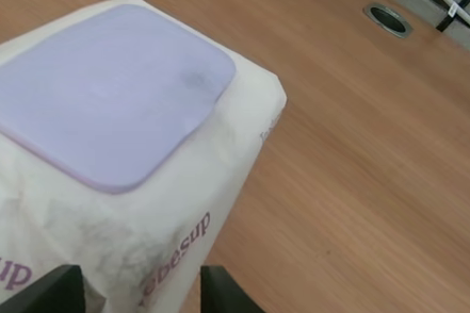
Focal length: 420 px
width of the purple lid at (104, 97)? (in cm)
6.8cm

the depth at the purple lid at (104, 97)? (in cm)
15.4cm

